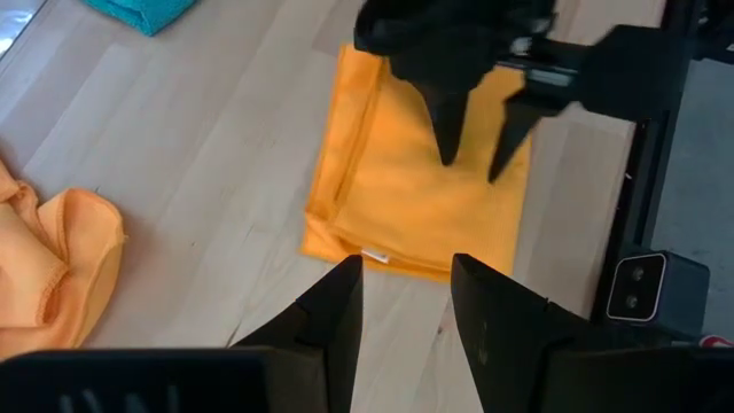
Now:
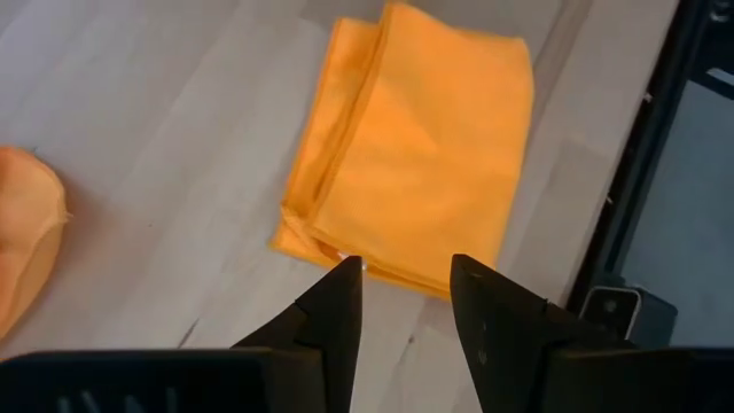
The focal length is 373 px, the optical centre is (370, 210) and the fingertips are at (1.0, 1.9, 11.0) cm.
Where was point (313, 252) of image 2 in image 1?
[337, 251]
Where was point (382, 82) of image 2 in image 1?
[387, 92]
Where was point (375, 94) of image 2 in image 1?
[381, 105]
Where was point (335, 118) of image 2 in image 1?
[348, 131]
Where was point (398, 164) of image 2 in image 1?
[409, 165]
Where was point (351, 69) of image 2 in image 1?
[359, 88]
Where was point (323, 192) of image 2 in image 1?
[342, 195]
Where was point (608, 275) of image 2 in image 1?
[637, 248]
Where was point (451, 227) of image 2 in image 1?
[465, 221]
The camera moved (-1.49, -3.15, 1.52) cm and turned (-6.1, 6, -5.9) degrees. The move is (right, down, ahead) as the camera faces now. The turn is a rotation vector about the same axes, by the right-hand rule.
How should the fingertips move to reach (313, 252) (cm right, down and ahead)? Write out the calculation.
Match in image 1: (337, 251)
Lens distortion: small
Without the rotation = (337, 251) rotated by (6.1, -6, 5.9) degrees = (295, 206)
Disparity in y = 206 - 252 = -46 px
Pixels from centre = 206 - 210 = -4 px
Depth = (focal length * move down - pixels from centre * move ahead) / disparity = (373 * (-3.15) - (-4) * 1.52) / (-46) = (-1174.95 - (-6.08)) / (-46) = -1168.87 / (-46) = 25.4 cm
Right of the camera = (x - centre x) * depth / focal length = (313 - 370) * 25.4 / 373 = -3.9 cm
Down from the camera = (y - centre y) * depth / focal length = (252 - 210) * 25.4 / 373 = 2.9 cm
From the fingertips = (right, down, depth) - fingertips = (-3.9, 2.9, 25.4) - (1.0, 1.9, 11.0) = (-4.9, 1.0, 14.4) cm
Between the fingers? no
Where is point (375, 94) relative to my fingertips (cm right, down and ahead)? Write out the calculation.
Match in image 1: (381, 105)
Lens distortion: small
Without the rotation = (381, 105) rotated by (6.1, -6, 5.9) degrees = (355, 60)
Disparity in y = 60 - 94 = -34 px
Pixels from centre = 60 - 210 = -150 px
Depth = (focal length * move down - pixels from centre * move ahead) / disparity = (373 * (-3.15) - (-150) * 1.52) / (-34) = (-1174.95 - (-228)) / (-34) = -946.95 / (-34) = 27.9 cm
Right of the camera = (x - centre x) * depth / focal length = (375 - 370) * 27.9 / 373 = 0.4 cm
Down from the camera = (y - centre y) * depth / focal length = (94 - 210) * 27.9 / 373 = -8.7 cm
From the fingertips = (right, down, depth) - fingertips = (0.4, -8.7, 27.9) - (1.0, 1.9, 11.0) = (-0.6, -10.6, 16.9) cm
Between the fingers? no
